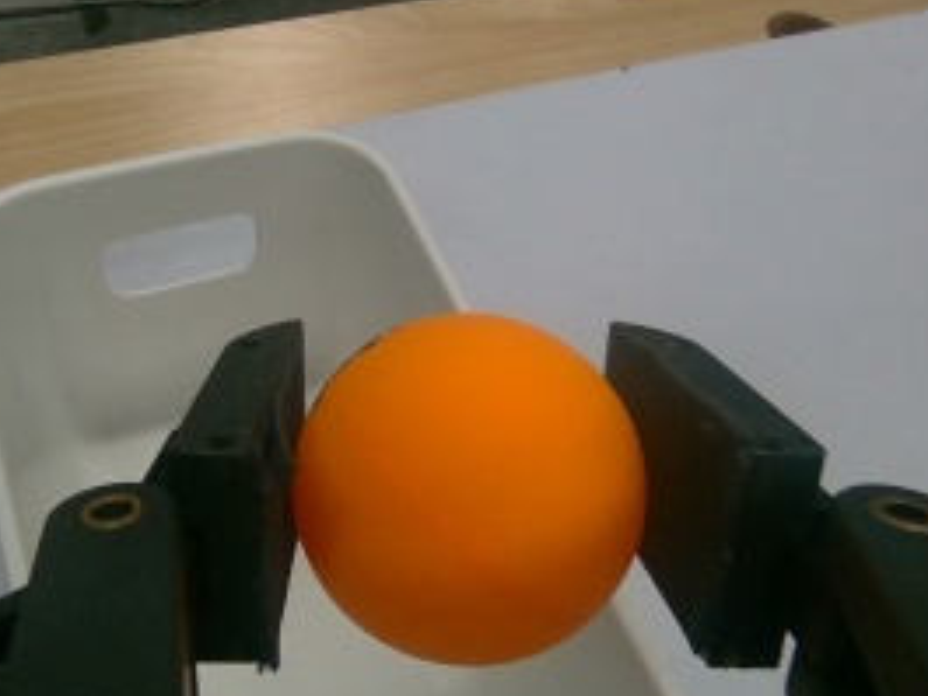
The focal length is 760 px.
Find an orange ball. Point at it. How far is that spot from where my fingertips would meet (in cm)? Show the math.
Where the fingertips would meet: at (446, 388), depth ≈ 11.2 cm
Orange ball: at (467, 449), depth ≈ 8.0 cm
Forward = object depth − fingertip depth = 8.0 − 11.2 = -3.2 cm
Right of the fingertips ≈ -0.1 cm
Down from the fingertips ≈ 0.6 cm
Distance = √(forward² + right² + down²) = √((-3.2)² + (-0.1)² + 0.6²) = 3.3 cm
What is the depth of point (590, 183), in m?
0.330
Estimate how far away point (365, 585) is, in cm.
8.2
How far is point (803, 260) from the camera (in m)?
0.318
